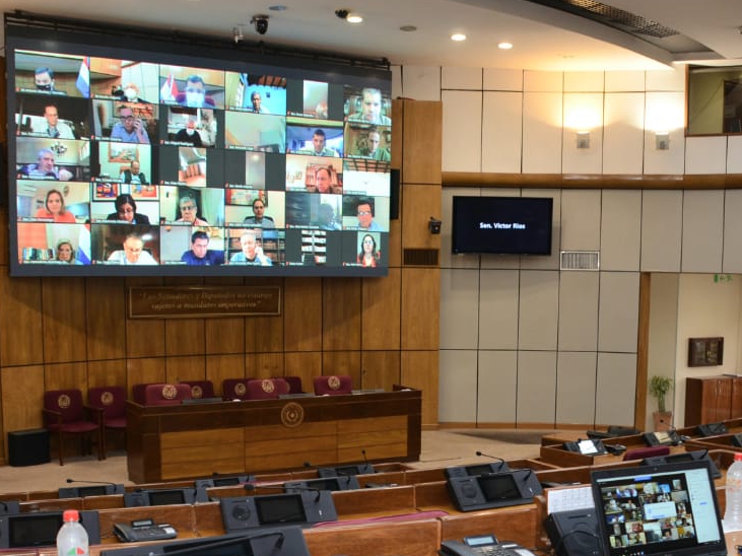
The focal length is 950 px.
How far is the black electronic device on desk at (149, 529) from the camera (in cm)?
368.6
